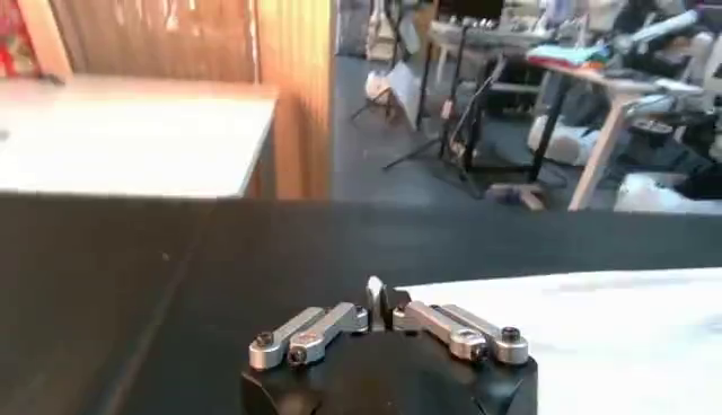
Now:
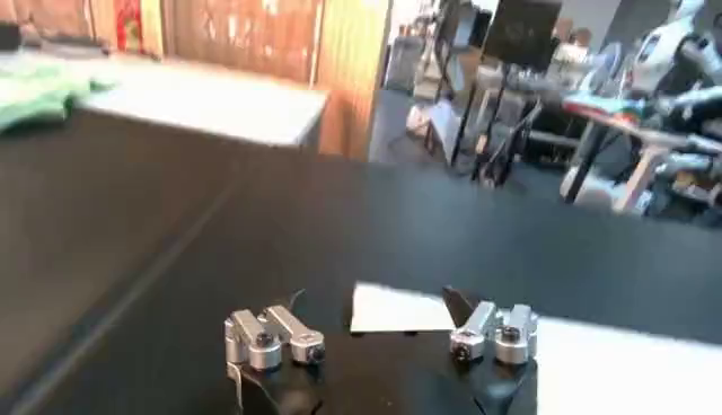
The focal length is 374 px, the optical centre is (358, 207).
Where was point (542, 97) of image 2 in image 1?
[503, 51]
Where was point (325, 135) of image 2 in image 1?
[281, 140]
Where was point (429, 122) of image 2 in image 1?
[388, 90]
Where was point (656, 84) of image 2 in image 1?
[612, 21]
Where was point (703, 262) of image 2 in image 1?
out of view
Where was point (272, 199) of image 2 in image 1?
[221, 309]
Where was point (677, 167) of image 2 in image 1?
[643, 112]
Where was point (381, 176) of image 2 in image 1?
[357, 226]
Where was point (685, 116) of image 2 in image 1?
[641, 51]
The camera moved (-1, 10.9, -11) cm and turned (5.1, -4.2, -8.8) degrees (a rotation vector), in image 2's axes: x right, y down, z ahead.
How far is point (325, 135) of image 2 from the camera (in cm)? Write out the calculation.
Match in image 1: (281, 140)
Lens distortion: small
Corrected for the turn = (281, 140) rotated by (-5.1, 4.2, 8.8) degrees = (318, 166)
Parallax in y = 166 - 135 = 31 px
Pixels from centre = 166 - 207 = -41 px
Depth = (focal length · move down - pixels from centre · move ahead) / parallax = (374 · 10.9 - (-41) · (-11)) / 31 = (4076.6 - 451) / 31 = 3625.6 / 31 = 117.0 cm
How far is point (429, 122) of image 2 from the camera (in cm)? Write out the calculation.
Match in image 1: (388, 90)
Lens distortion: small
Corrected for the turn = (388, 90) rotated by (-5.1, 4.2, 8.8) degrees = (430, 132)
Parallax in y = 132 - 122 = 10 px
Pixels from centre = 132 - 207 = -75 px
Depth = (focal length · move down - pixels from centre · move ahead) / parallax = (374 · 10.9 - (-75) · (-11)) / 10 = (4076.6 - 825) / 10 = 3251.6 / 10 = 325.2 cm
